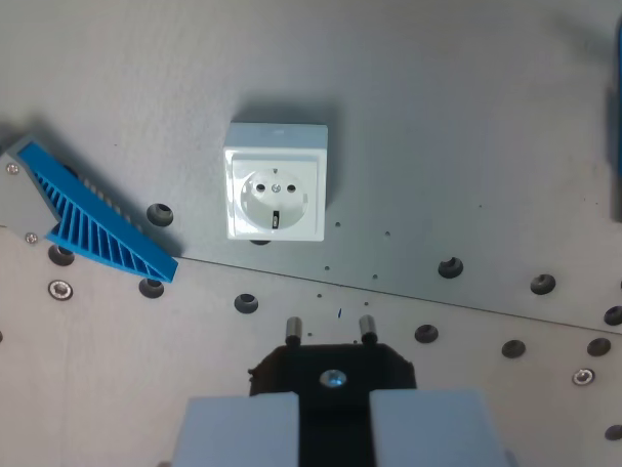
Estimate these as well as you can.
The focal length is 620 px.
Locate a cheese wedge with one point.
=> Not in this picture
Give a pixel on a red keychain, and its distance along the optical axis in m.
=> No red keychain in view
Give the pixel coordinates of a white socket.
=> (276, 185)
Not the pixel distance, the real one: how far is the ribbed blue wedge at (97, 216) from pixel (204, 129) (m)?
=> 0.086 meters
